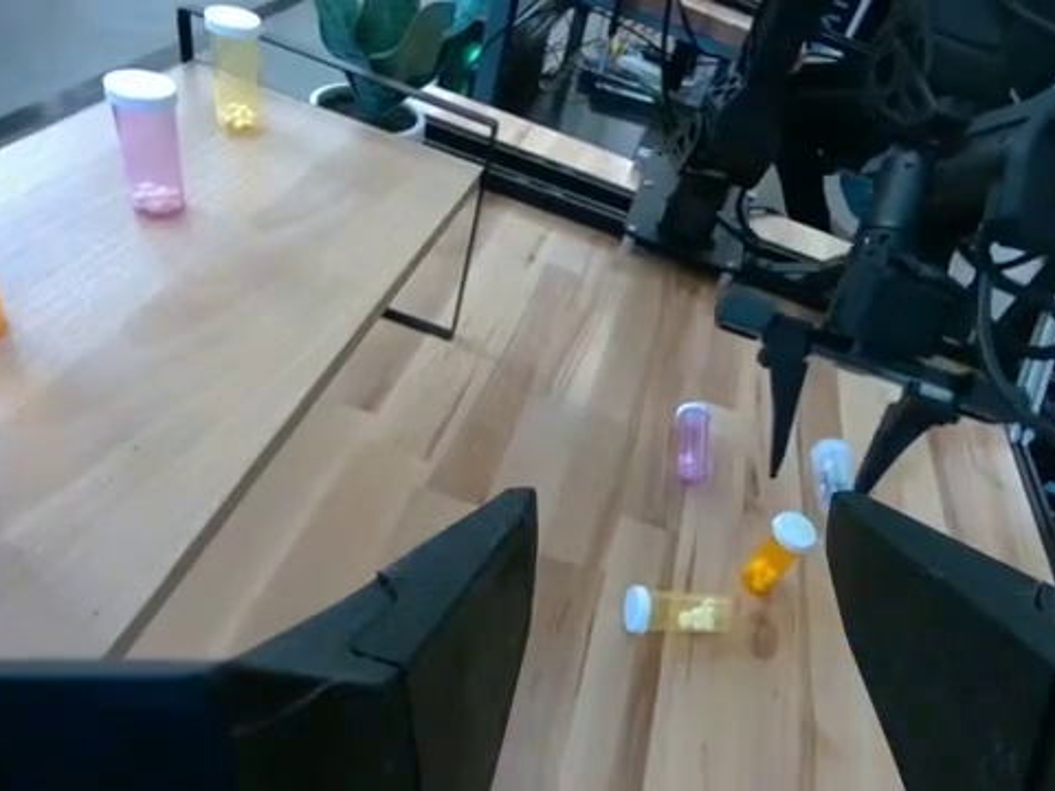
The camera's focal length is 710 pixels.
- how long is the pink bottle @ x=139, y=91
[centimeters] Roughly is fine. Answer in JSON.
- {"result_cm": 6}
